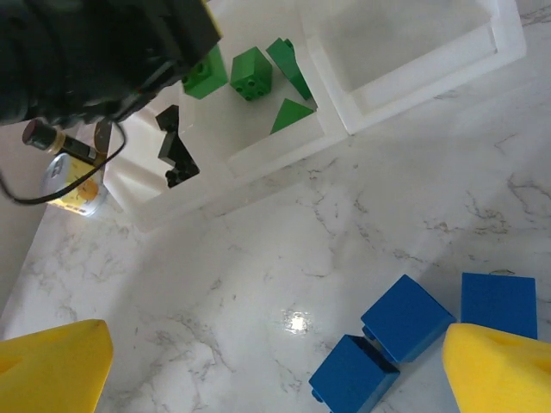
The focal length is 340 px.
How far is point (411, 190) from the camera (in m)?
0.25
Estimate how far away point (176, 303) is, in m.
0.34
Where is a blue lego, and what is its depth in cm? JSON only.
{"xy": [496, 301], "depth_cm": 16.9}
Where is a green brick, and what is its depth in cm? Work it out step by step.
Pixel: (251, 69)
Edges: (240, 55), (263, 96)
Span in pixels = sqrt((263 - 240)^2 + (96 - 55)^2) = 47 px
True span: about 4.8 cm
Distance from the camera = focal length * true span / span in pixels = 340 * 4.8 / 47 = 34.7 cm
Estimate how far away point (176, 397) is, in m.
0.30
